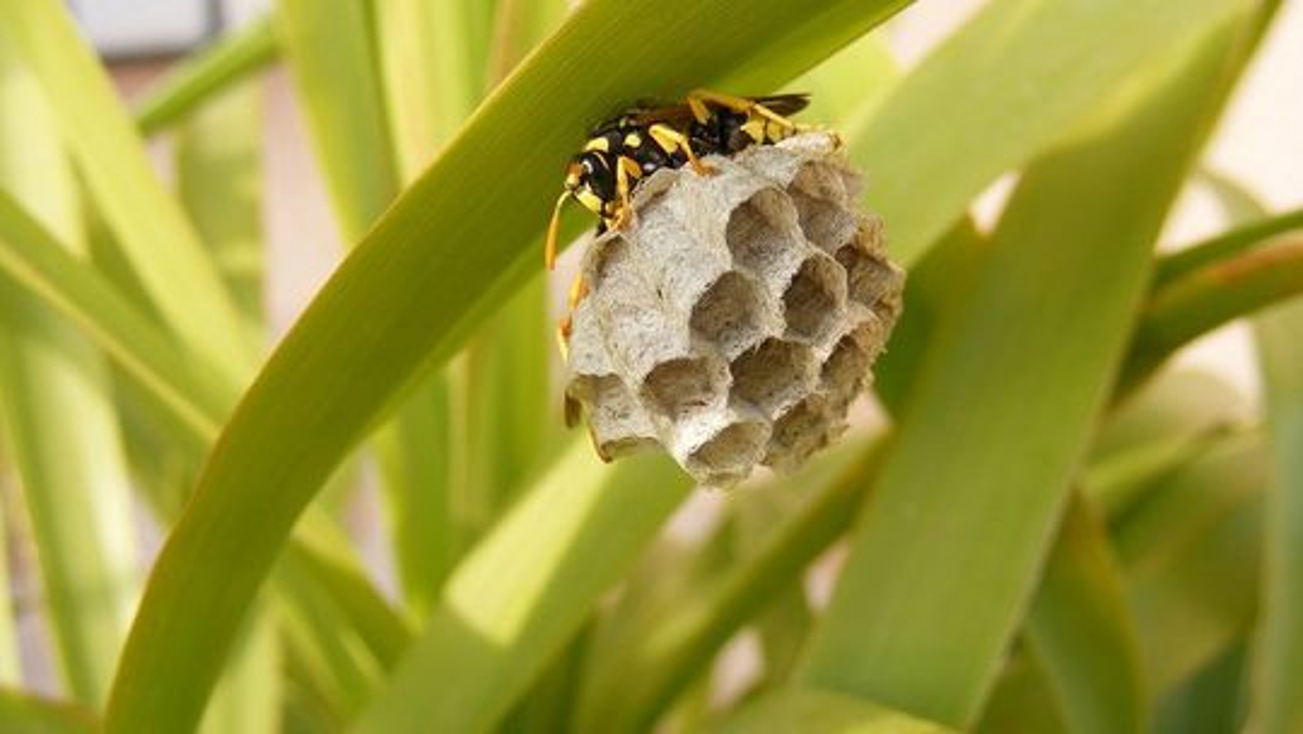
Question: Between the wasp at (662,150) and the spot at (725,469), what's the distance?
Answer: 21 mm

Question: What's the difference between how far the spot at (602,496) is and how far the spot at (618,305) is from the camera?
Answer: 57 mm

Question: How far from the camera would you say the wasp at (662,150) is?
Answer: 149 mm

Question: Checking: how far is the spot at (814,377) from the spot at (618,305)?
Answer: 14 mm

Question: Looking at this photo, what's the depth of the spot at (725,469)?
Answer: 147 mm

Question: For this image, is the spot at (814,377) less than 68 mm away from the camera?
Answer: no

